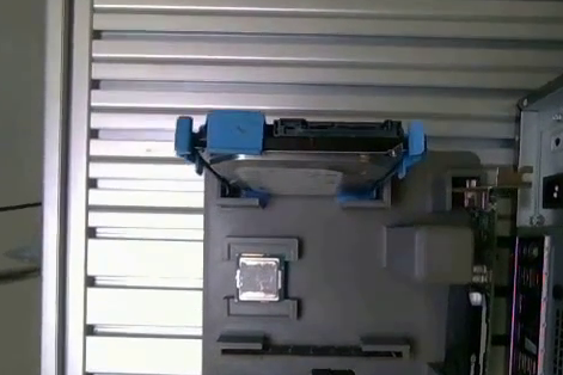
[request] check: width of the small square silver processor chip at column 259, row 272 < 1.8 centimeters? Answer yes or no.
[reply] No
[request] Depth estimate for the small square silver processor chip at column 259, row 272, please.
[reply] 35.9 centimeters
